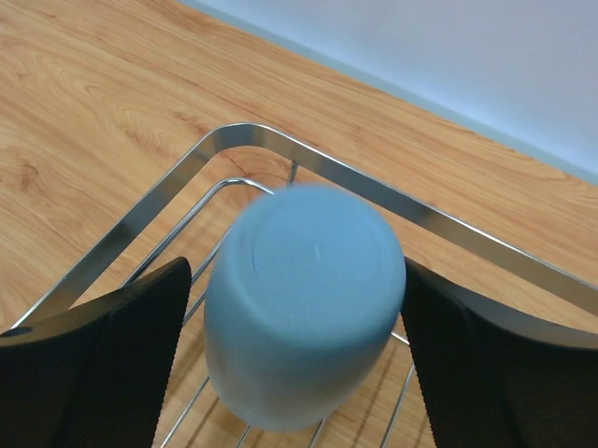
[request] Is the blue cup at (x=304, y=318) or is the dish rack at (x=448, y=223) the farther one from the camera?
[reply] dish rack
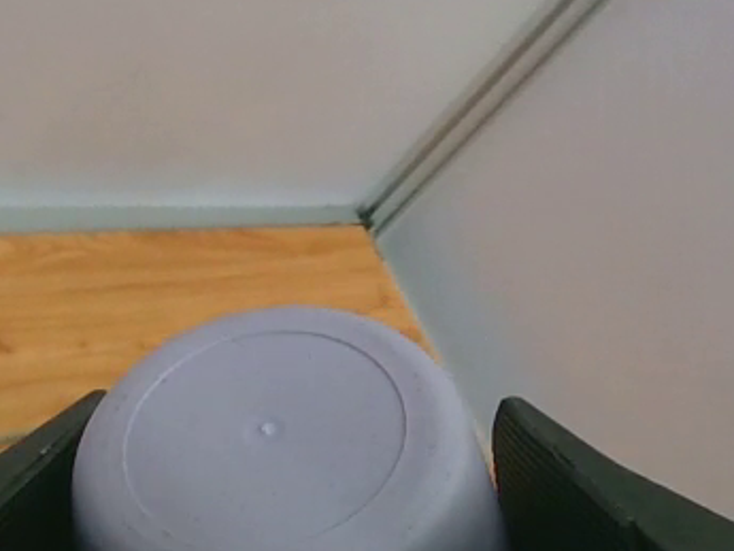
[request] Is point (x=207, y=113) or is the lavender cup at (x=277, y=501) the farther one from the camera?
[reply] point (x=207, y=113)
